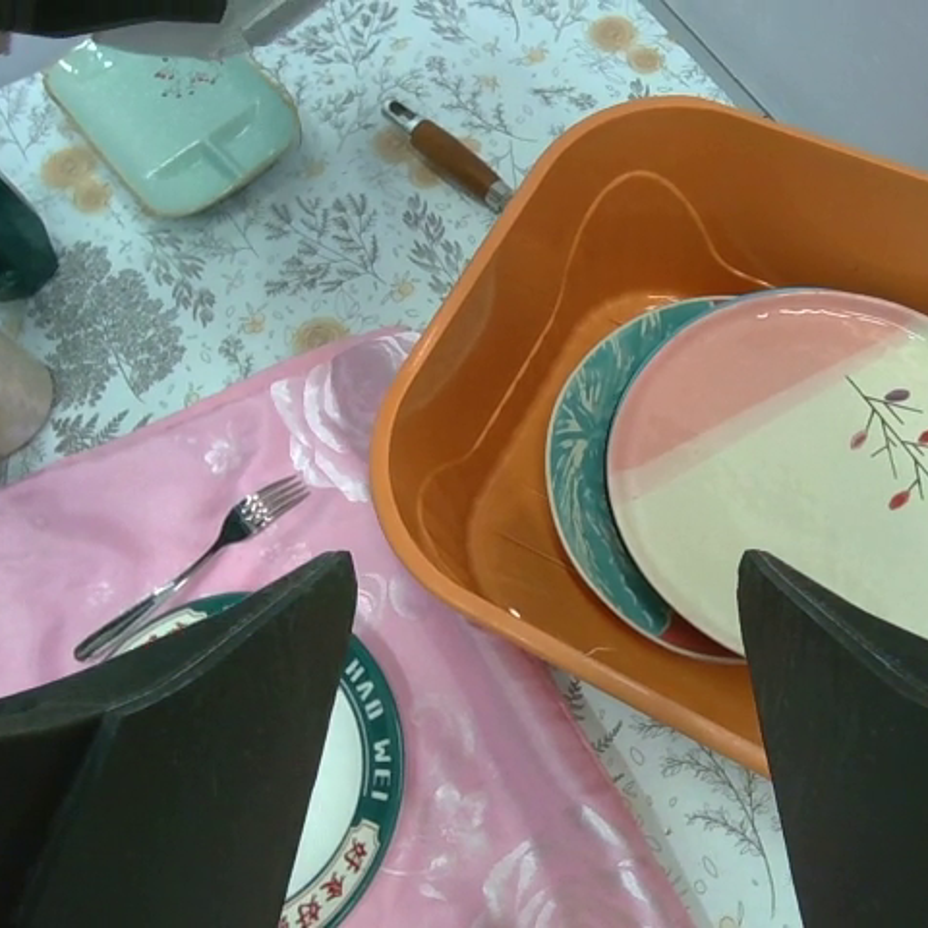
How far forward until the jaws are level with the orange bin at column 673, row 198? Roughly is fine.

307 millimeters forward.

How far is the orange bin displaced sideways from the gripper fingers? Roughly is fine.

Looks like 68 millimeters right.

